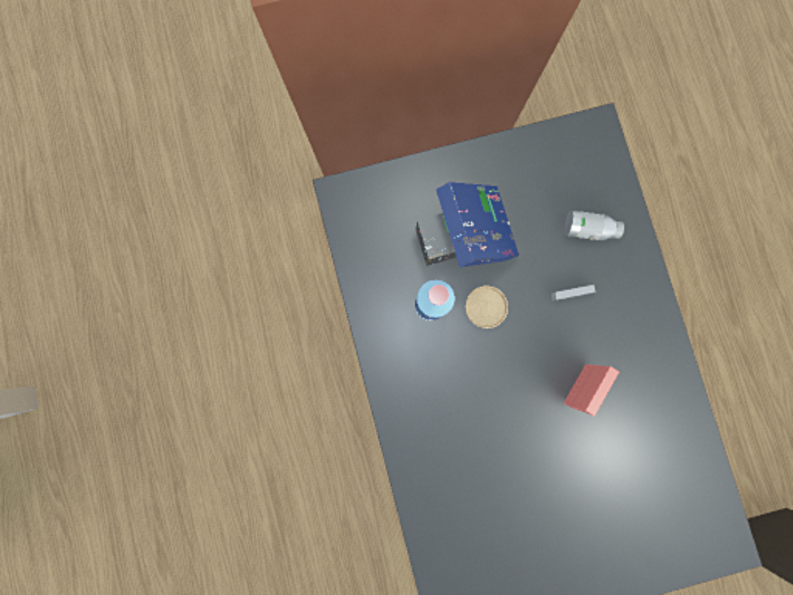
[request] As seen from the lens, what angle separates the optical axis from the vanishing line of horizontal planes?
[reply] 84°
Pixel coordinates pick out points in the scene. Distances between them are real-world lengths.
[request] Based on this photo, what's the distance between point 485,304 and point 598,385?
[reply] 23.4 cm
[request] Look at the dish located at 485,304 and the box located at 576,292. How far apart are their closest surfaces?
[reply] 8.5 cm
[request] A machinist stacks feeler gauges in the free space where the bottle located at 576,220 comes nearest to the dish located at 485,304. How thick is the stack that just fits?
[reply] 15.8 cm
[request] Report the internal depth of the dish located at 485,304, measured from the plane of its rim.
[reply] 1.0 cm
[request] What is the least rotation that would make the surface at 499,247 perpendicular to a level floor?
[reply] 43°
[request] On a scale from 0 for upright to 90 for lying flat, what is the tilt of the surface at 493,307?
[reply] 90°
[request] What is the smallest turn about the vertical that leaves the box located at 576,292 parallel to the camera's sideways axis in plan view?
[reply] 11°
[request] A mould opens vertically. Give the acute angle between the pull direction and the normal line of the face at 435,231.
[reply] 0°
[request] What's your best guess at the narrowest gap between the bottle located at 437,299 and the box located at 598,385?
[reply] 26.6 cm
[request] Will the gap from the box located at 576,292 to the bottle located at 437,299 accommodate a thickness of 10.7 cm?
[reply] Yep
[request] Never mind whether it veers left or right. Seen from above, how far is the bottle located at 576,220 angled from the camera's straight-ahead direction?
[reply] 82°
